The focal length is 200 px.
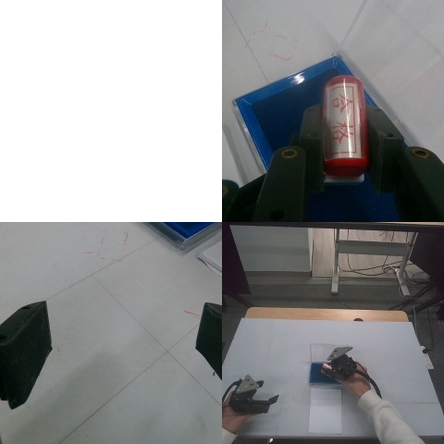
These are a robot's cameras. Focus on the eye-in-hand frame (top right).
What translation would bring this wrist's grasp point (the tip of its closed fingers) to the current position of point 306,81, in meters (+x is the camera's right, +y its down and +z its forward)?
(-0.023, -0.028, 0.034)

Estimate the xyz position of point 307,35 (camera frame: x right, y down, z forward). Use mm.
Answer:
(-24, -70, 187)

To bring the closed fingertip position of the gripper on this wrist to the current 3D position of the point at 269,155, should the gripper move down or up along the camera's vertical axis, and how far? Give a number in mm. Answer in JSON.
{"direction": "down", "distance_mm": 21}

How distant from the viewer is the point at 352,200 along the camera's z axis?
0.373 ft

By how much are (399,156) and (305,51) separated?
13.4 cm

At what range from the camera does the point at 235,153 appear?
13.2 cm

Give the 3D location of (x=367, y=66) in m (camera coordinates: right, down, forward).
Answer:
(0.030, -0.039, 0.177)

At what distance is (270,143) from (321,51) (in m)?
0.097

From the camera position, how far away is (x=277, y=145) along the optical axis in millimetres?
124

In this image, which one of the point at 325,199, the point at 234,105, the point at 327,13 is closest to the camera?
the point at 325,199

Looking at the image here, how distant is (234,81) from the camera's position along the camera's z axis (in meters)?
0.158

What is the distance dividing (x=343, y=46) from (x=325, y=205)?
0.134 metres

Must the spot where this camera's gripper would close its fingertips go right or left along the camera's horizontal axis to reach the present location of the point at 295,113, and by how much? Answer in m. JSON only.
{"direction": "left", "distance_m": 0.029}

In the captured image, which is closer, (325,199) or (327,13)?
(325,199)

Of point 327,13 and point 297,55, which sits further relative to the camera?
point 327,13

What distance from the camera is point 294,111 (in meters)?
0.135

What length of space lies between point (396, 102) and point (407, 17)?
4.07 inches

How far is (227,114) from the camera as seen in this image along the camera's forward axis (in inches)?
5.74

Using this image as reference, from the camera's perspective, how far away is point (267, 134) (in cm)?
12.6

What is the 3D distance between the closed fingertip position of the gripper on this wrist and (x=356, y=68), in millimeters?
78

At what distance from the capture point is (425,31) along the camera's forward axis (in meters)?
0.202

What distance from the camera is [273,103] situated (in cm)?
13.6

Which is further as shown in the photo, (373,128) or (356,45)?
(356,45)

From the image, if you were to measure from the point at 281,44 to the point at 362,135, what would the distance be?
0.129 metres

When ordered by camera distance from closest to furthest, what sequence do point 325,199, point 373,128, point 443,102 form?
point 373,128
point 325,199
point 443,102

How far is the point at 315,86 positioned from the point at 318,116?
0.055 m

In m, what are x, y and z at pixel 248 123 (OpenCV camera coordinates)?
(-0.055, 0.008, 0.128)
